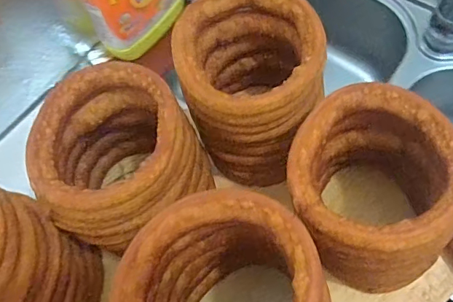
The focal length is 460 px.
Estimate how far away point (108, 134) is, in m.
0.44
